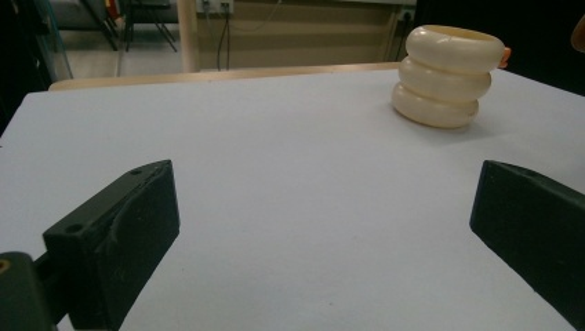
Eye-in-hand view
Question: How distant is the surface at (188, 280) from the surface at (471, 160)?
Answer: Looks like 11.1 inches.

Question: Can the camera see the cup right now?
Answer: Yep.

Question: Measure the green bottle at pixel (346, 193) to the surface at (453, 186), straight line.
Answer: This photo doesn't show any green bottle.

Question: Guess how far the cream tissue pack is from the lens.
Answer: There isn't a cream tissue pack in this view.

